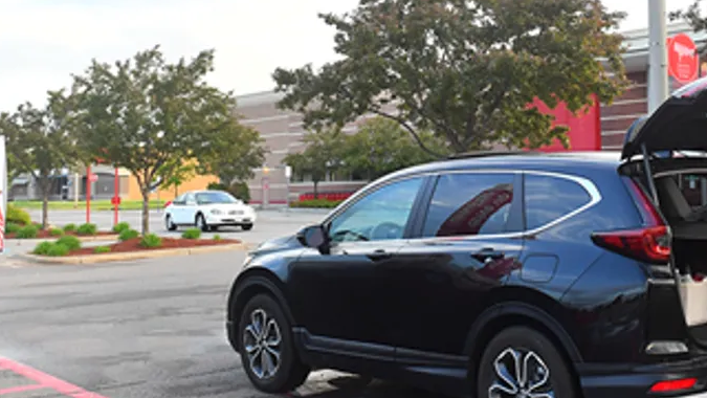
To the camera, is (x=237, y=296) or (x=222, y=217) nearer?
(x=237, y=296)

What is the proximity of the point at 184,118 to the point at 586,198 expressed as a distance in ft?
63.6

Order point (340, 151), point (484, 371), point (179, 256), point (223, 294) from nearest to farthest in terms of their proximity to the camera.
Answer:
point (484, 371), point (223, 294), point (179, 256), point (340, 151)

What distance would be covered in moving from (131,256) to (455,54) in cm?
962

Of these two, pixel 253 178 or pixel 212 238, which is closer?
pixel 212 238

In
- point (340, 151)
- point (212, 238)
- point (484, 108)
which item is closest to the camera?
point (484, 108)

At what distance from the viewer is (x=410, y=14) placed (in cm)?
1681

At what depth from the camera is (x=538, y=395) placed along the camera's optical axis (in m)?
4.76

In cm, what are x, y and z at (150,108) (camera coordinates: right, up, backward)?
(-523, 237, -2330)

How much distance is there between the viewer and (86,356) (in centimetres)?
877

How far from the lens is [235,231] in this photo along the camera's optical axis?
107 feet

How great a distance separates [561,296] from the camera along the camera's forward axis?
15.1ft

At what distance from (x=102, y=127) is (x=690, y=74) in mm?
17016

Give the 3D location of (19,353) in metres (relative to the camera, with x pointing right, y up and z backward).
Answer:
(-3.27, -1.52, -9.07)

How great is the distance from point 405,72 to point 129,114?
29.8 feet

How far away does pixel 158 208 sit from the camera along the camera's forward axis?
6832cm

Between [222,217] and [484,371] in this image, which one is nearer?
[484,371]

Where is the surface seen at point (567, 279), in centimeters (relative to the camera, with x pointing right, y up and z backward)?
(115, -43, -460)

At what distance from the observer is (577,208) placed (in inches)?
187

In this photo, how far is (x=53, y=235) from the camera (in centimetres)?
2887

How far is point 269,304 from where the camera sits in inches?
268

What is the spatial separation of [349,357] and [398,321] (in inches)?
22.7

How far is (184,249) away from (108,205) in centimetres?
5174
